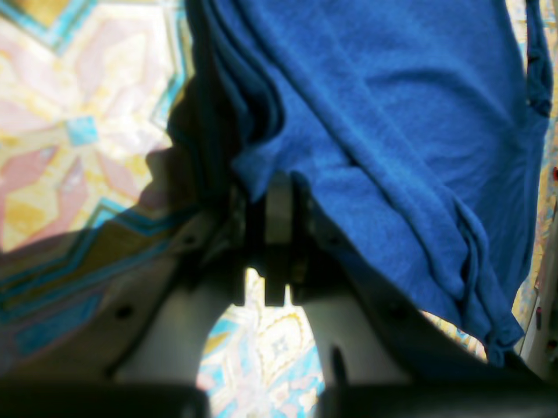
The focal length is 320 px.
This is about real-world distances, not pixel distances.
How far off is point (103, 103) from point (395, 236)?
0.174m

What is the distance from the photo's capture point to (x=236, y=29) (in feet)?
0.371

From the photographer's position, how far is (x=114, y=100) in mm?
94

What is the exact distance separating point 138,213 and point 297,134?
0.072 metres

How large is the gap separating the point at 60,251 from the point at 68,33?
6.0 centimetres

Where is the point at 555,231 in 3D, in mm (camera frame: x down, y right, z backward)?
(61, 725, -840)

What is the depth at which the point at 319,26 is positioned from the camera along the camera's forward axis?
0.448 feet

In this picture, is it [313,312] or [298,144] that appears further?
[298,144]

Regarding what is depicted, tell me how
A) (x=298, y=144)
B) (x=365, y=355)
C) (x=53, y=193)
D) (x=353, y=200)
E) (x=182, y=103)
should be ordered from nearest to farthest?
(x=365, y=355)
(x=53, y=193)
(x=182, y=103)
(x=298, y=144)
(x=353, y=200)

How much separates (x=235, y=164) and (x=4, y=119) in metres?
0.066

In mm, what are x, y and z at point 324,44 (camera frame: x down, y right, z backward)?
(-72, 20, -139)

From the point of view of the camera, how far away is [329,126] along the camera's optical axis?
148mm

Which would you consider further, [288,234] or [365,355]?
[288,234]

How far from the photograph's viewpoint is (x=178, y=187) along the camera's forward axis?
0.111 metres

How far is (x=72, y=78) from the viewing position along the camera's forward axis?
0.281 ft

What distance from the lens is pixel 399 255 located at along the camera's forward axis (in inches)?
8.22

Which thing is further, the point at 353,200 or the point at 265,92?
the point at 353,200

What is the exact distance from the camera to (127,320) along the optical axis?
0.061 meters

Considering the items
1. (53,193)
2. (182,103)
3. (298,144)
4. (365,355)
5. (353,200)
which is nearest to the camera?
(365,355)

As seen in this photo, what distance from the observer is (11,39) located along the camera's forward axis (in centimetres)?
7.6

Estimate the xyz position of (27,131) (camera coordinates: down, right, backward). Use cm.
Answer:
(-2.0, -6.6, -8.0)

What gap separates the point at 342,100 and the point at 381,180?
0.170ft

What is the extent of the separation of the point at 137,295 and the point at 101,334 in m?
0.011
